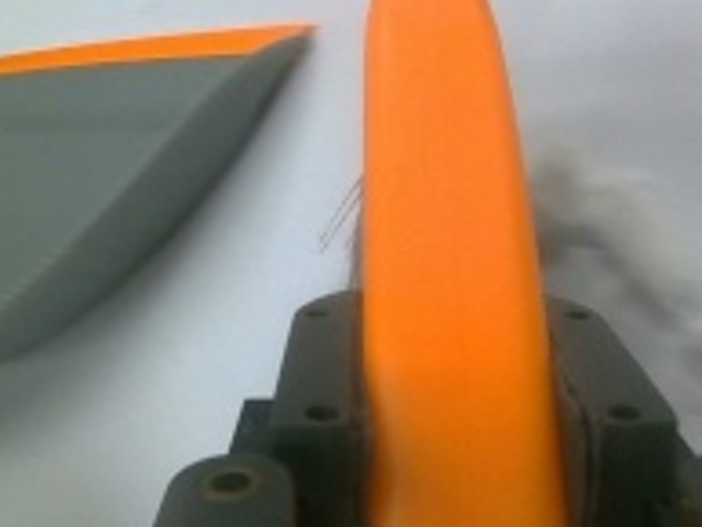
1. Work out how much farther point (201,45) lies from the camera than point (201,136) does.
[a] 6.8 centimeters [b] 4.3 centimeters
[b]
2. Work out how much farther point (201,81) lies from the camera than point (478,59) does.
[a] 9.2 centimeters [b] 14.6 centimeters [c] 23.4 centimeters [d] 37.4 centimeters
[b]
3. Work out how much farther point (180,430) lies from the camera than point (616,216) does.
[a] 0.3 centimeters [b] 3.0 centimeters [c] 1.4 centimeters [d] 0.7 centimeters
[b]
